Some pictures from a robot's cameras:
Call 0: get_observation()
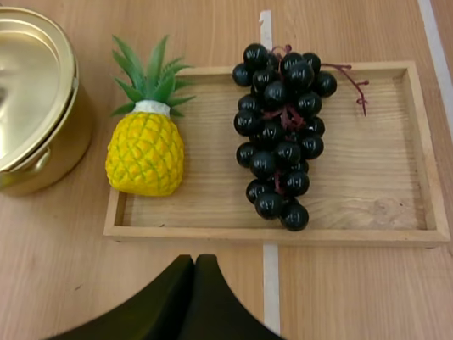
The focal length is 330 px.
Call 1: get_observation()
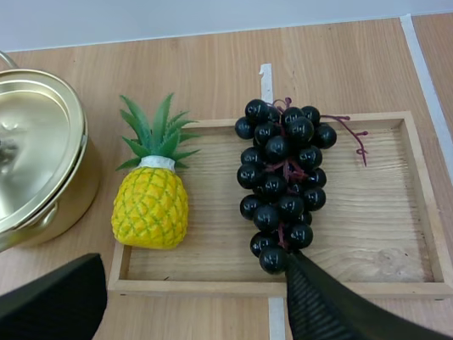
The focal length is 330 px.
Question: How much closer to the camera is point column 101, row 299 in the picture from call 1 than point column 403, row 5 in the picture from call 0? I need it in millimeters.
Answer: 226 millimeters

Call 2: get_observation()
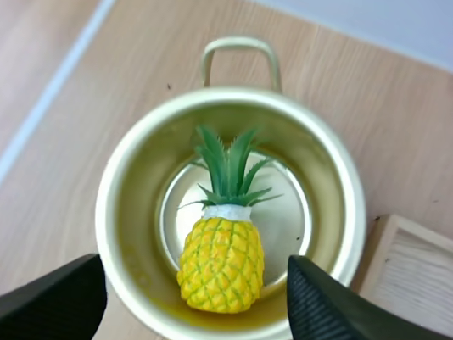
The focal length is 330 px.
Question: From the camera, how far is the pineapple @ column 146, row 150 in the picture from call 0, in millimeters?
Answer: approximately 240 millimeters

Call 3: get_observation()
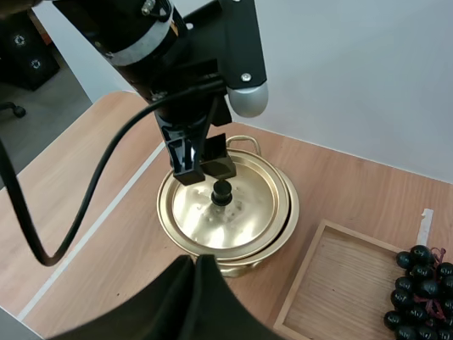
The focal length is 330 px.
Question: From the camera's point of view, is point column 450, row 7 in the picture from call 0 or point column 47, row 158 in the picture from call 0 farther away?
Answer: point column 450, row 7 in the picture from call 0

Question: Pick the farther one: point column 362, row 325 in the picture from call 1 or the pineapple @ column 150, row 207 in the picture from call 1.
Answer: the pineapple @ column 150, row 207 in the picture from call 1

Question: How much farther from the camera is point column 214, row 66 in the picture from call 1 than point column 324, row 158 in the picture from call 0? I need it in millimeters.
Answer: 107 millimeters

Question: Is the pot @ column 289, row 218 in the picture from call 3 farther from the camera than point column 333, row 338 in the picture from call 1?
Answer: yes

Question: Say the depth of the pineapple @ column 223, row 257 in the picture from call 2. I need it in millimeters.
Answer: approximately 211 millimeters

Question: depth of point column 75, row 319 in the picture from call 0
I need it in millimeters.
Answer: approximately 264 millimeters

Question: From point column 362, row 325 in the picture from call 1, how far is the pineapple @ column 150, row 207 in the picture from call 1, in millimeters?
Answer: approximately 196 millimeters

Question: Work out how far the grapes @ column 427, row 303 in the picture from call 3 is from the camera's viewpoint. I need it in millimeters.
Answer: approximately 349 millimeters

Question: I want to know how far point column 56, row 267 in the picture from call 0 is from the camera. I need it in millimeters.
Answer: approximately 282 millimeters

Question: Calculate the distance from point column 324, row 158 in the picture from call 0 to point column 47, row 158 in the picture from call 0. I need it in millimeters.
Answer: approximately 226 millimeters

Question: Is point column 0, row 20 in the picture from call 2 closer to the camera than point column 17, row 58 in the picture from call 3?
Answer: yes

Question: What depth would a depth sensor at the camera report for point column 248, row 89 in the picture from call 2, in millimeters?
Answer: approximately 241 millimeters

